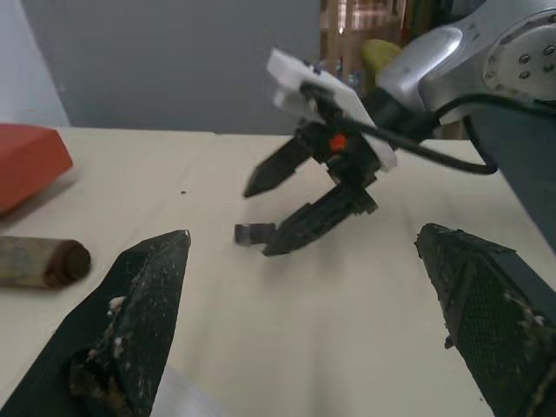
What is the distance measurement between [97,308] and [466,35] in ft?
0.873

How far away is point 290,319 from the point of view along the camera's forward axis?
25.0 centimetres

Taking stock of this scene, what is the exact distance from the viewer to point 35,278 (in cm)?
28.3

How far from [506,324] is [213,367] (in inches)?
7.71

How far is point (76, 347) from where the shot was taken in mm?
56

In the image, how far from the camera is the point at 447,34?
234mm

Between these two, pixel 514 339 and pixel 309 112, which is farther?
pixel 309 112

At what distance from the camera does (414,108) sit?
24.4cm

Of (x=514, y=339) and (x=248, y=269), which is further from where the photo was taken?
(x=248, y=269)

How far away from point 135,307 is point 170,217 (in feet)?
1.049

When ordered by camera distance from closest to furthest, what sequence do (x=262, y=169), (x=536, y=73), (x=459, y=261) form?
1. (x=459, y=261)
2. (x=536, y=73)
3. (x=262, y=169)

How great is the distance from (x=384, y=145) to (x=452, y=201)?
0.175 m

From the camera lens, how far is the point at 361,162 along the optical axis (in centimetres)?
23.6

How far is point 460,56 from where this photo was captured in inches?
8.82

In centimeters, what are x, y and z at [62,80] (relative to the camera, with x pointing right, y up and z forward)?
(-47.9, 29.0, 75.0)

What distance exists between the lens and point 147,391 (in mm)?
68

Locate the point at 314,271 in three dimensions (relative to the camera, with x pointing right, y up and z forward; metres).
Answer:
(0.030, -0.050, 0.284)

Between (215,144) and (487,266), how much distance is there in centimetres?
49.0

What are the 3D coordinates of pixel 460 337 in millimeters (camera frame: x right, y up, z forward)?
(43, -30, 80)

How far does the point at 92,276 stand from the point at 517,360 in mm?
320

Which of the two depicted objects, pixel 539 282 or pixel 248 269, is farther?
pixel 248 269

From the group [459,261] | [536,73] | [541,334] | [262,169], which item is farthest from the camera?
[262,169]

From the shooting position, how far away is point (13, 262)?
29.2cm
